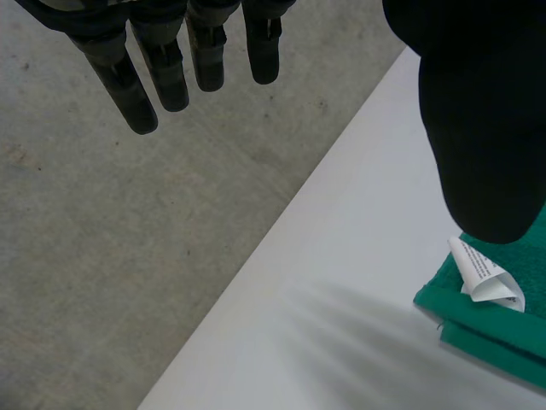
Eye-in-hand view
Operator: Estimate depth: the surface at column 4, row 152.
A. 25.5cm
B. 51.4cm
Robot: B
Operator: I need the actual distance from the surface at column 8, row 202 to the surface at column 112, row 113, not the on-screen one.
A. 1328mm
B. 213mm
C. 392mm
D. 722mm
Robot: B
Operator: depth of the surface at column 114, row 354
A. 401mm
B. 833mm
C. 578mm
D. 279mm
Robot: C
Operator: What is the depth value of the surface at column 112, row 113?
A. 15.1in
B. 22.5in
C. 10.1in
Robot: B
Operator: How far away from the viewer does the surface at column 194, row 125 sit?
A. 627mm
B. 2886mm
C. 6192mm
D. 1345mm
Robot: A
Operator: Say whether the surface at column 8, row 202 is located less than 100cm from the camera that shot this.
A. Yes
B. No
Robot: A
